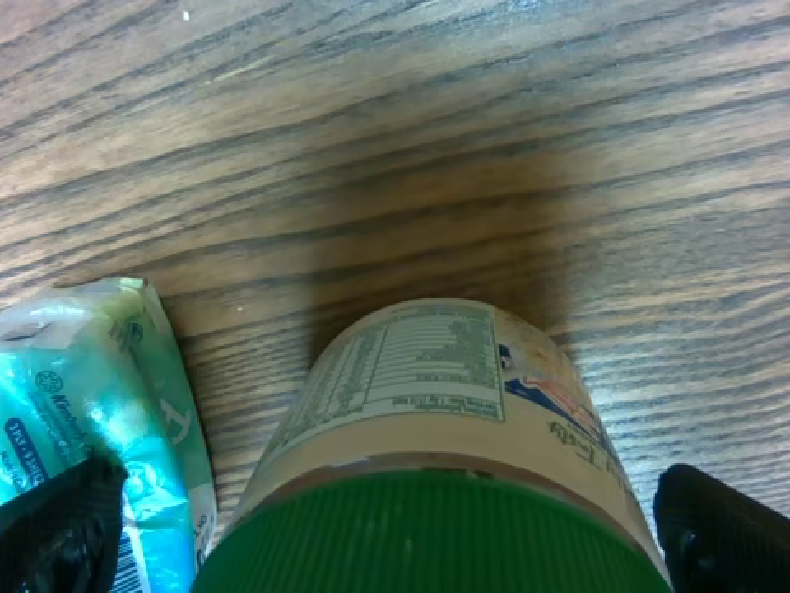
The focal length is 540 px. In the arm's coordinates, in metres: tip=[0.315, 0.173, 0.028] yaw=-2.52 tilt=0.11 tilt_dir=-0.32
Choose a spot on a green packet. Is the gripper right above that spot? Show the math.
Green packet: pixel (56, 384)
Spot straight below the gripper: (410, 391)
Gap right in the picture ≈ -0.060 m
Gap up in the picture ≈ 0.017 m
Picture right, in the arm's axes = (cos(yaw), sin(yaw)) = (cos(-2.52), sin(-2.52)) = (-0.813, -0.582)
Picture up, in the arm's axes = (-sin(yaw), cos(yaw)) = (0.582, -0.813)
Move = gap right × picture right + gap up × picture up = -0.060 × (-0.813, -0.582) + 0.017 × (0.582, -0.813) = (0.059, 0.021) m
New position = tip + move = (0.315, 0.173) + (0.059, 0.021) = (0.374, 0.194) m
Length of the move = √(0.059² + 0.021²) = 0.063 m
Lined up (within 0.02 m)? 0.063 ≥ 0.02, so no
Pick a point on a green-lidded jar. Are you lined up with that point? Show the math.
Green-lidded jar: pixel (441, 485)
Spot straight below the gripper: (410, 391)
Gap right in the picture ≈ 0.007 m
Gap up in the picture ≈ 0.023 m (as if seen from straight overhead; perspective puts the point's pixel below the landing spot)
Picture right, in the arm's axes = (cos(yaw), sin(yaw)) = (cos(-2.52), sin(-2.52)) = (-0.813, -0.582)
Picture up, in the arm's axes = (-sin(yaw), cos(yaw)) = (0.582, -0.813)
Move = gap right × picture right + gap up × picture up = 0.007 × (-0.813, -0.582) + 0.023 × (0.582, -0.813) = (0.008, -0.023) m
New position = tip + move = (0.315, 0.173) + (0.008, -0.023) = (0.323, 0.150) m
Length of the move = √(0.008² + (-0.023)²) = 0.024 m
Lined up (within 0.02 m)? 0.024 ≥ 0.02, so no
